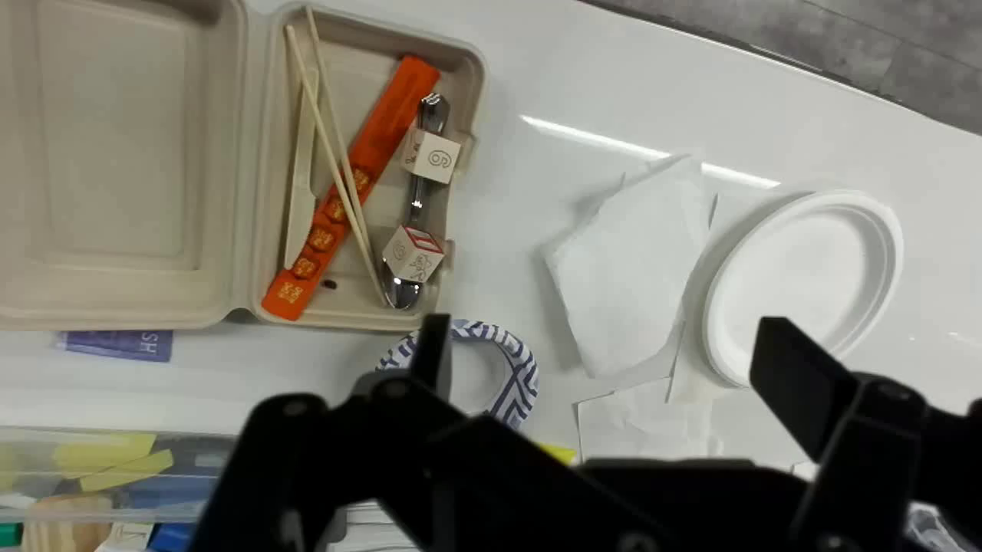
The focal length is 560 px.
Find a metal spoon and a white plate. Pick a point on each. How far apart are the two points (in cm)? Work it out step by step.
Metal spoon: at (403, 292), depth ~ 45.0 cm
White plate: at (809, 271), depth ~ 56.7 cm
Offset in the image plane ~ 39.0 cm
Depth offset = 56.7 - 45.0 = 11.7 cm
Straight-line distance = sqrt(offset in the image plane**2 + depth offset**2) = sqrt(39.0**2 + 11.7**2) = 40.7 cm
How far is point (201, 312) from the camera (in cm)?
40.6
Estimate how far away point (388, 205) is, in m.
0.44
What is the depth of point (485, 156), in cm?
44.4
